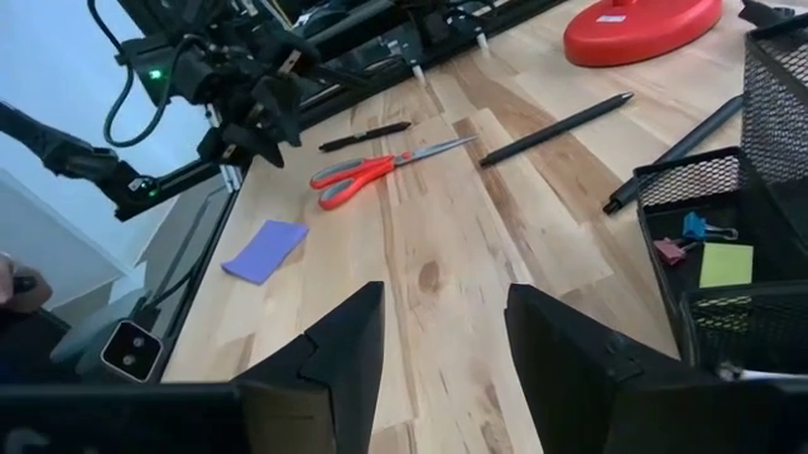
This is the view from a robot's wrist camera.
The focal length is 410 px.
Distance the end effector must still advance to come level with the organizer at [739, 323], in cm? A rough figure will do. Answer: 4 centimeters
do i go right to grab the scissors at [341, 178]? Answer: no
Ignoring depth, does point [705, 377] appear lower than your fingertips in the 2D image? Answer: yes
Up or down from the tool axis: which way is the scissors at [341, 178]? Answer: down
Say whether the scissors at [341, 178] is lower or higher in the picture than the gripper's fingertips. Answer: higher
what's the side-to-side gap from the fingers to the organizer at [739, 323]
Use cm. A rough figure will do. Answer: right by 11 centimeters
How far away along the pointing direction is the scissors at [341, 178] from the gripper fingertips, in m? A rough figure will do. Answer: 0.36 meters
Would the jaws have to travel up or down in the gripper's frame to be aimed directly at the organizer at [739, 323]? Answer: down
